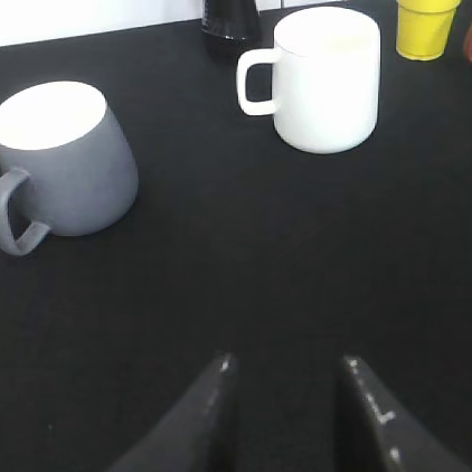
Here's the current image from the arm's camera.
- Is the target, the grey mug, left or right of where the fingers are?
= left
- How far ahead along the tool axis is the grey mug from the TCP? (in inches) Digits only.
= 9.8
